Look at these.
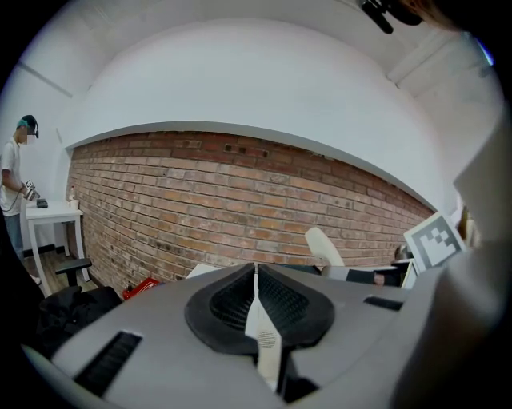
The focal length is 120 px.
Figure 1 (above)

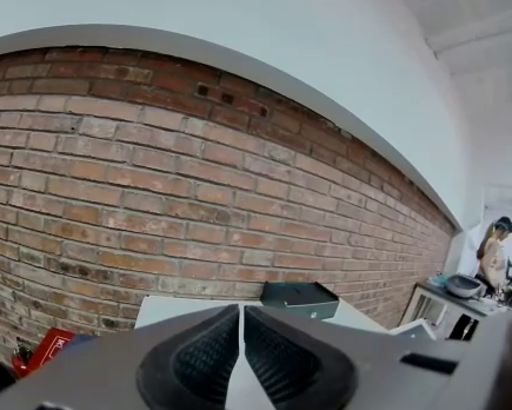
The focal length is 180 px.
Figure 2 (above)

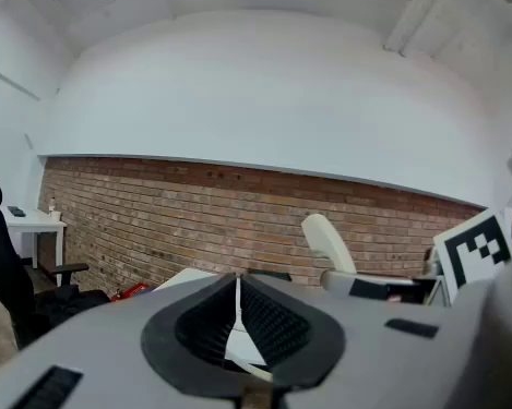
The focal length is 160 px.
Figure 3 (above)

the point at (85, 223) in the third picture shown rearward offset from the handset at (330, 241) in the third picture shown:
82.9 cm
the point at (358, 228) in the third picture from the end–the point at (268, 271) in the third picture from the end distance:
85.0 cm
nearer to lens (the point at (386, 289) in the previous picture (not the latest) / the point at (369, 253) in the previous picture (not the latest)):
the point at (369, 253) in the previous picture (not the latest)
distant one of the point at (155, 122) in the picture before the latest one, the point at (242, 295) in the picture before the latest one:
the point at (242, 295) in the picture before the latest one
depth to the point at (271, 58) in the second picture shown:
38.4 cm
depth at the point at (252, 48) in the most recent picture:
95.2 cm
